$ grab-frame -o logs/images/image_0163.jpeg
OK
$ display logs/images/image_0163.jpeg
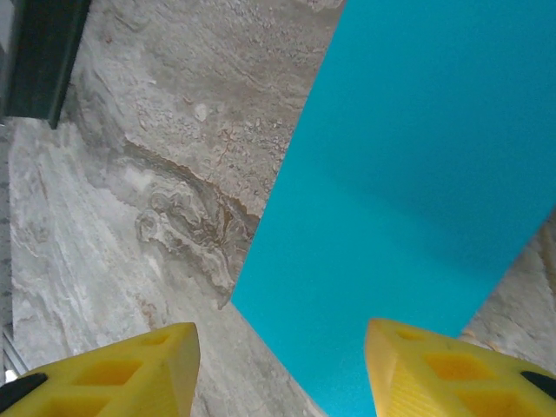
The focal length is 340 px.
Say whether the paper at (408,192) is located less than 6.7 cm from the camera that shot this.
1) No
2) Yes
1
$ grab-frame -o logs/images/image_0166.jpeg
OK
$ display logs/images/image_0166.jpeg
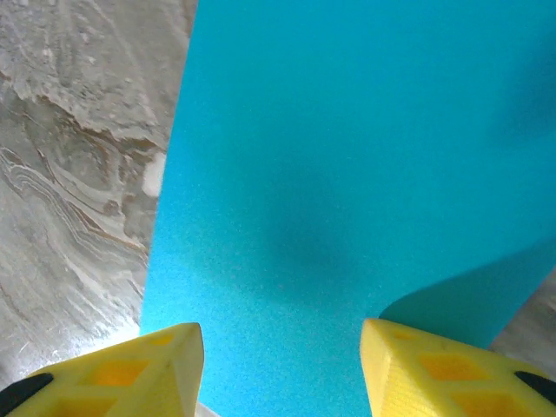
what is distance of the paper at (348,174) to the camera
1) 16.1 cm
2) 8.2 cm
2
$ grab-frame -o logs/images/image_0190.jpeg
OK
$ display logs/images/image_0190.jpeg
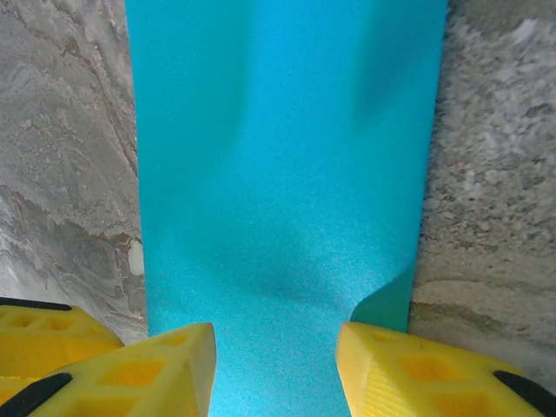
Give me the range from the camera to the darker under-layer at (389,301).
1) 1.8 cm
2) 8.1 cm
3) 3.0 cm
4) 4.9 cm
2
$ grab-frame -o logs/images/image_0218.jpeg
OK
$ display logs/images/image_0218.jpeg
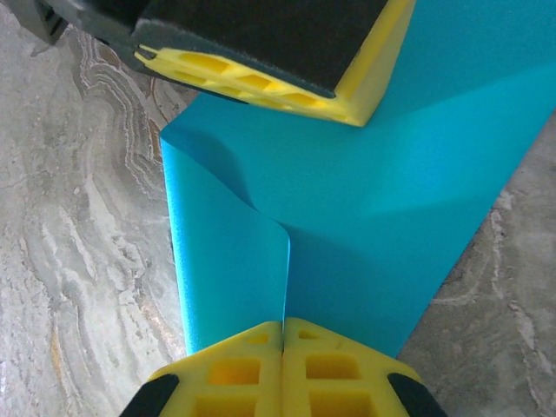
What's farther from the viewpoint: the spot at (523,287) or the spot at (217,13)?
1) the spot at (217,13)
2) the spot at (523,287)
2
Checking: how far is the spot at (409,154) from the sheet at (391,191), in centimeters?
1.2 cm
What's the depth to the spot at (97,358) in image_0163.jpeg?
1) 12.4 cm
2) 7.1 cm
2
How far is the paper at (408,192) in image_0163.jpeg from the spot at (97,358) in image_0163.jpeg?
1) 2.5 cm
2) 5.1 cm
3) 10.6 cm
3
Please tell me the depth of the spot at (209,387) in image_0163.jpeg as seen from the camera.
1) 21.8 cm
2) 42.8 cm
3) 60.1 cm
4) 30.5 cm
1
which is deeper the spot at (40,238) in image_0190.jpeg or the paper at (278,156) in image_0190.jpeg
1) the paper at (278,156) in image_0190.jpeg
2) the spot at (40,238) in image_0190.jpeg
2
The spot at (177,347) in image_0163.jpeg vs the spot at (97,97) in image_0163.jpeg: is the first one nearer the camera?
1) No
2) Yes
2
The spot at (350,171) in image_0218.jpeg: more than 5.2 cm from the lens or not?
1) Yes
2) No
1
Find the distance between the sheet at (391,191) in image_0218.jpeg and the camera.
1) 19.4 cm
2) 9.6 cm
2
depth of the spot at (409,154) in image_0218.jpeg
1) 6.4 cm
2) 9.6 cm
2
